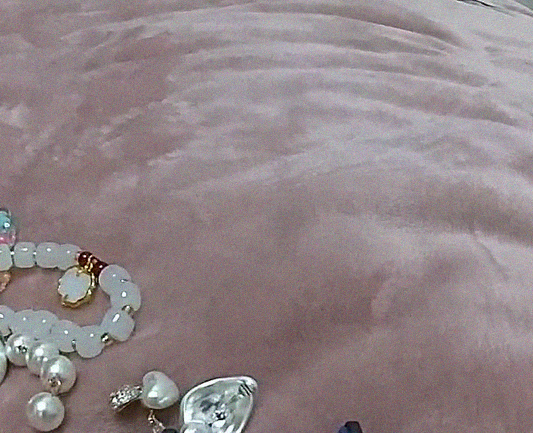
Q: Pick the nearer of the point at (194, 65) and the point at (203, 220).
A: the point at (203, 220)
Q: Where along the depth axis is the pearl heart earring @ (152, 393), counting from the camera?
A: 11.7 centimeters
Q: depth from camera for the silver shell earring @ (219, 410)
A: 11.4 centimeters
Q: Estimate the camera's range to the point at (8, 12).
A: 43.7 centimeters
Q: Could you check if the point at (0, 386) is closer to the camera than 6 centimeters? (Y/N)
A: N
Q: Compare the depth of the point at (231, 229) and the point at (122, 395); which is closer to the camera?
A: the point at (122, 395)
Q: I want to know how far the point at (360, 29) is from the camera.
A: 35.4 centimeters
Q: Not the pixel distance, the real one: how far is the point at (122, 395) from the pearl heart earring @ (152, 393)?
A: 1.1 centimeters
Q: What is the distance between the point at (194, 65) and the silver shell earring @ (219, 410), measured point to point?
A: 23.2 centimeters
